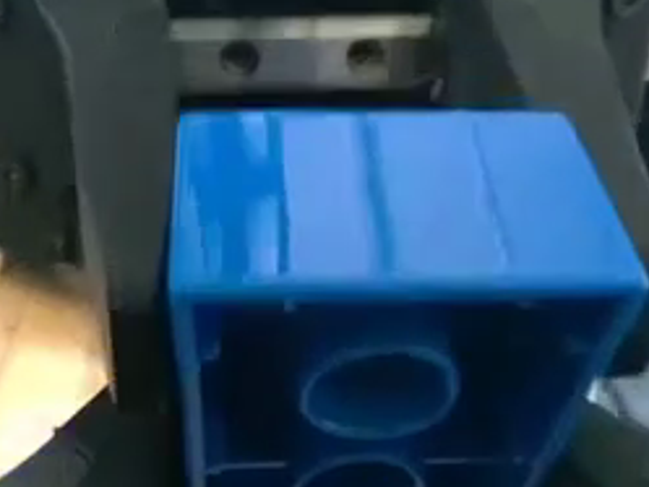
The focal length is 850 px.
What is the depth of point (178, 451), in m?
0.076
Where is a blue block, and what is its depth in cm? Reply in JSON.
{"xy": [407, 282], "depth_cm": 6.0}
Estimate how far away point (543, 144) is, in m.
0.068
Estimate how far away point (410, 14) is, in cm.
14.3
